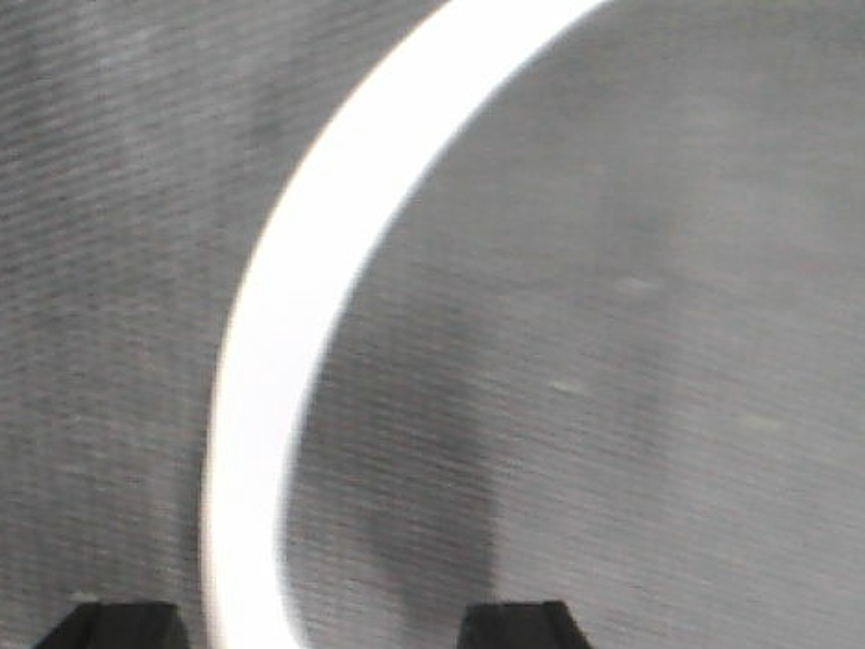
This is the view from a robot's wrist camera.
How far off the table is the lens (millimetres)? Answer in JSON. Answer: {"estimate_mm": 121}
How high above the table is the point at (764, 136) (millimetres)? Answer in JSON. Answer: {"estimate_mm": 0}
